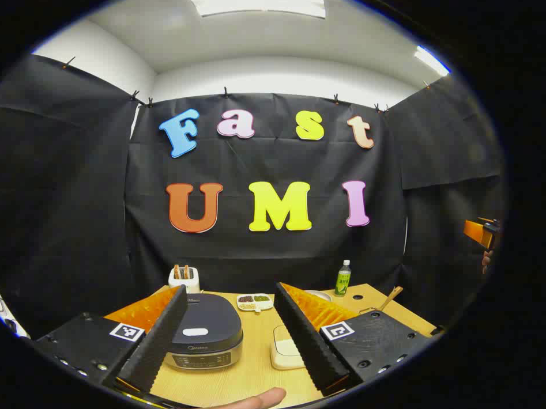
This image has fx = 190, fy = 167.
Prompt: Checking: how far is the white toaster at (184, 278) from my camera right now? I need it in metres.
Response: around 0.629 m

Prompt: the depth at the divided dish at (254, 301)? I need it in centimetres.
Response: around 69.2 cm

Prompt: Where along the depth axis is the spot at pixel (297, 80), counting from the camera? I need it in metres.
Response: around 1.140 m

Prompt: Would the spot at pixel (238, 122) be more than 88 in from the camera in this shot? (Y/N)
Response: N

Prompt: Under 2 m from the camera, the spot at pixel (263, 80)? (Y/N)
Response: Y

